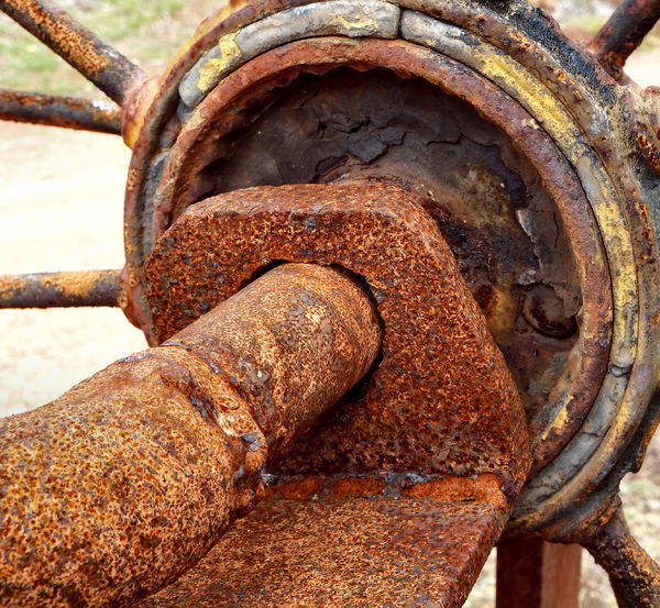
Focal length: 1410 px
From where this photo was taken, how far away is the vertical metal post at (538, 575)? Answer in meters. 0.688
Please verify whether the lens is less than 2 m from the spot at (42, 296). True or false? true
